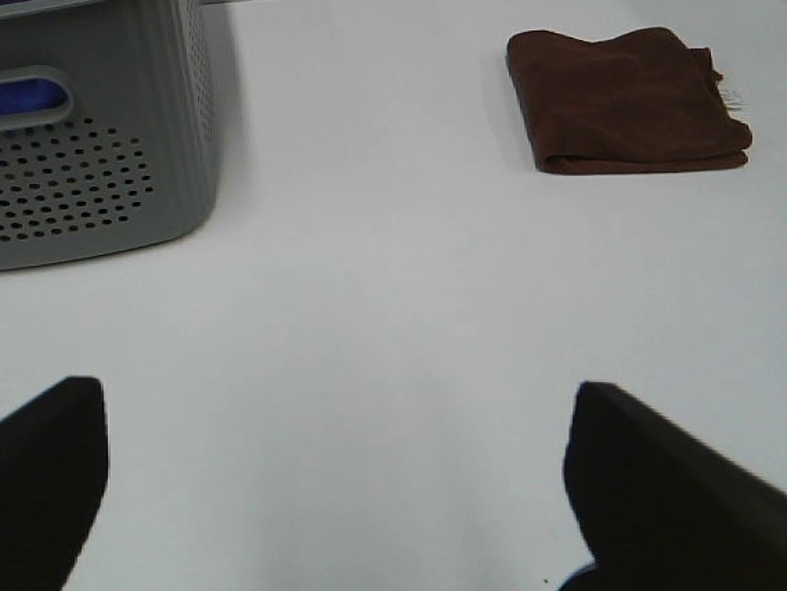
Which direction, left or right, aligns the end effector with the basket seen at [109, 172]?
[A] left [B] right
[A] left
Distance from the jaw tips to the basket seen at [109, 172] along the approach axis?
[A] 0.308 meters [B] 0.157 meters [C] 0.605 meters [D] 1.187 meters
[A] 0.308 meters
